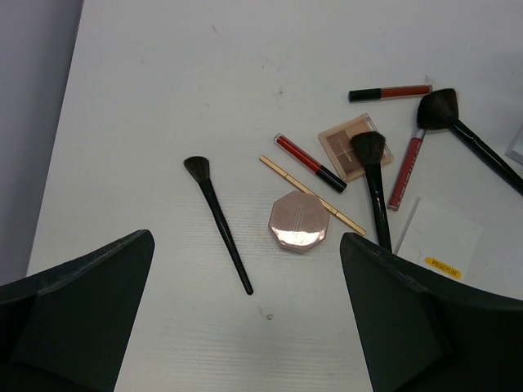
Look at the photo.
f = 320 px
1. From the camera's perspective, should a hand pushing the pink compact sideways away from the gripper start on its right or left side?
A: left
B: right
A
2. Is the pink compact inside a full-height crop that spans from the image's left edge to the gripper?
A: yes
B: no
B
